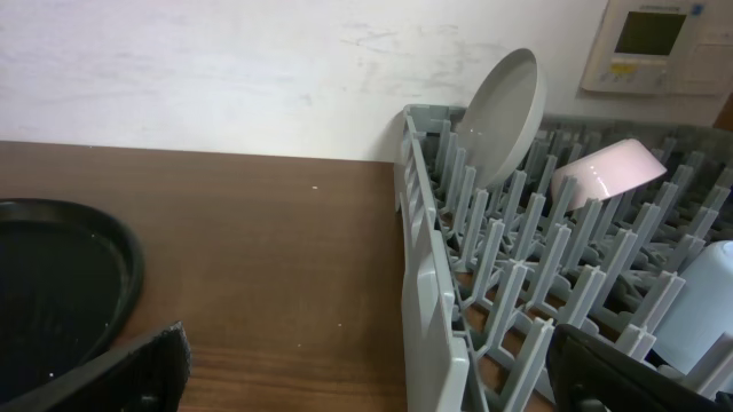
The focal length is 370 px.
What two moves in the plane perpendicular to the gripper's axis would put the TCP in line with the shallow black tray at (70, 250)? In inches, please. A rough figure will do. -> 12 inches to the left; 5 inches down
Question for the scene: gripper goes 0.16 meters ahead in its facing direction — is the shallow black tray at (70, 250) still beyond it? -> yes
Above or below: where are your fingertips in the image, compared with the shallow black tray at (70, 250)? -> below
